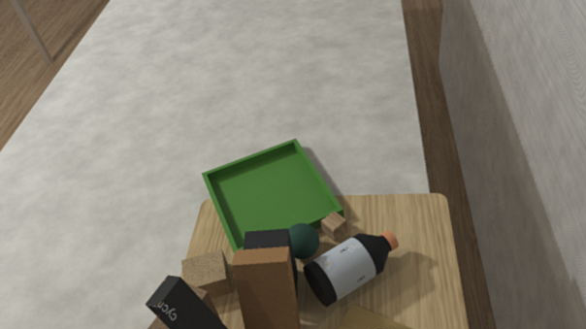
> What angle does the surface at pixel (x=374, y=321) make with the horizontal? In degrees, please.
approx. 0°
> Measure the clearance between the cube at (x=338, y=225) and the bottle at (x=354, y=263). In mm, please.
approx. 37 millimeters
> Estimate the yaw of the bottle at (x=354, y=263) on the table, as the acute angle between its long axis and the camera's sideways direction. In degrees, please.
approx. 31°
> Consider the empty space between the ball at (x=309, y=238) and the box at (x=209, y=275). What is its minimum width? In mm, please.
approx. 95 millimeters
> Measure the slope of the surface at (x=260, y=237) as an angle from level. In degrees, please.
approx. 0°
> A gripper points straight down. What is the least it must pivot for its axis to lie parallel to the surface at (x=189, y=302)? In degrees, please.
approx. 24°
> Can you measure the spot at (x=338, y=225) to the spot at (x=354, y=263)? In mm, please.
approx. 103 millimeters
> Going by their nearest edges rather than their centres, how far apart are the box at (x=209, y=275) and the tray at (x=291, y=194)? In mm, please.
approx. 15 millimeters
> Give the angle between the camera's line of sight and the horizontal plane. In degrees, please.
approx. 43°
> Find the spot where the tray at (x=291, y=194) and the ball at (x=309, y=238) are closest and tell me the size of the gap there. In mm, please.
approx. 5 millimeters
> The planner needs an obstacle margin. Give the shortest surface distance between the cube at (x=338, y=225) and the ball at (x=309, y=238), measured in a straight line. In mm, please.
approx. 20 millimeters
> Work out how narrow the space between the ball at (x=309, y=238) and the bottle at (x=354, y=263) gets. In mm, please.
approx. 23 millimeters
